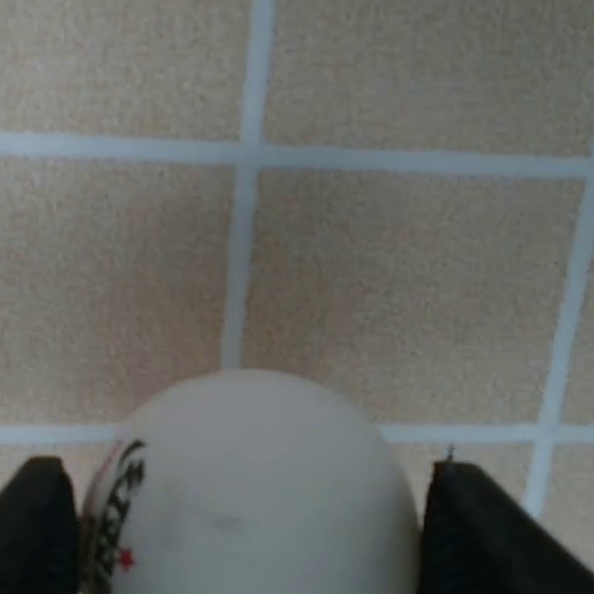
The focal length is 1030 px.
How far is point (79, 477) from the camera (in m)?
0.142
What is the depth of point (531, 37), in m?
0.134
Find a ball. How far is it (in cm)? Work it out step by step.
Location: (251, 528)
Edges: (82, 525), (418, 525)
Span in the image = 418 - 82 = 336 px
Real span ≈ 3.6 cm
Depth = focal length · real span / span in the image = 1030 · 3.6 / 336 = 11.0 cm
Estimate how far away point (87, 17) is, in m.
0.125
